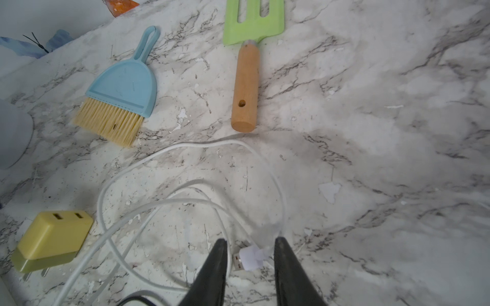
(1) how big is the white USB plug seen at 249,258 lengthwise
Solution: 27 mm.
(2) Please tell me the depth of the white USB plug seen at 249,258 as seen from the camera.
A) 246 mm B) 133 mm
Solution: B) 133 mm
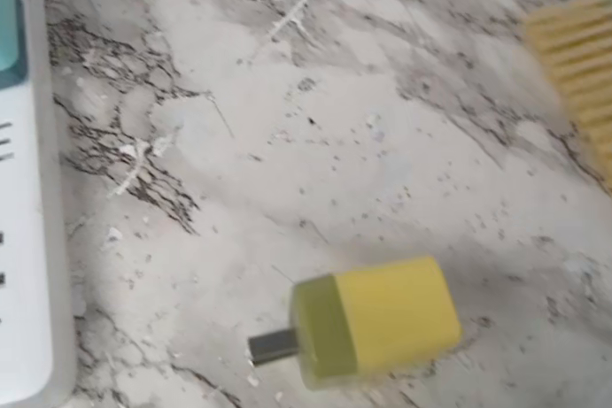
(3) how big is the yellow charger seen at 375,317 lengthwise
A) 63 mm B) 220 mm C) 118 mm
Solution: A) 63 mm
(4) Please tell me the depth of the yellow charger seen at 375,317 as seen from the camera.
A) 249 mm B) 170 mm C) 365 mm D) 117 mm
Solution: B) 170 mm
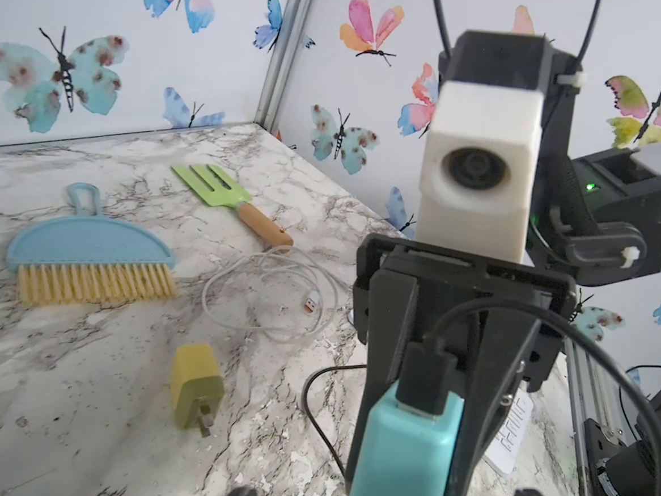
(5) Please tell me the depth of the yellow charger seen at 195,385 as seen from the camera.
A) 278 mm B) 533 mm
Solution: A) 278 mm
